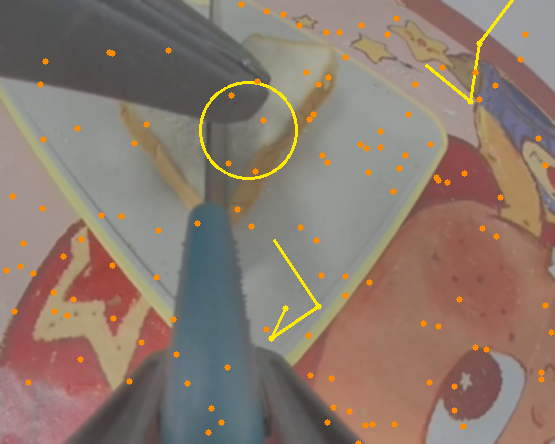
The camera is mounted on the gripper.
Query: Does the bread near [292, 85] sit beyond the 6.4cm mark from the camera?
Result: Yes
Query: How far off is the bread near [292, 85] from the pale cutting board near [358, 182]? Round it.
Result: Approx. 6cm
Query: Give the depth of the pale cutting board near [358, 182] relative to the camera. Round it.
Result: Approx. 16cm
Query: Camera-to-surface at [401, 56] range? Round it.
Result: Approx. 23cm
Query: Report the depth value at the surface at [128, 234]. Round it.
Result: Approx. 12cm
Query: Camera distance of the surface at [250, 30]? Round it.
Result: Approx. 20cm
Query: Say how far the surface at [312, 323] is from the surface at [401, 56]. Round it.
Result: Approx. 22cm
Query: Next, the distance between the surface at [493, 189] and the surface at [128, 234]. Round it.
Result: Approx. 22cm
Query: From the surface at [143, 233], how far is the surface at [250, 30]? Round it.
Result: Approx. 17cm
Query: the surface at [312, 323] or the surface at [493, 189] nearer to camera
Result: The surface at [312, 323]
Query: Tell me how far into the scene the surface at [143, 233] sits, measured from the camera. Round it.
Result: Approx. 12cm
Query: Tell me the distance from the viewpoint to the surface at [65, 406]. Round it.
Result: Approx. 9cm
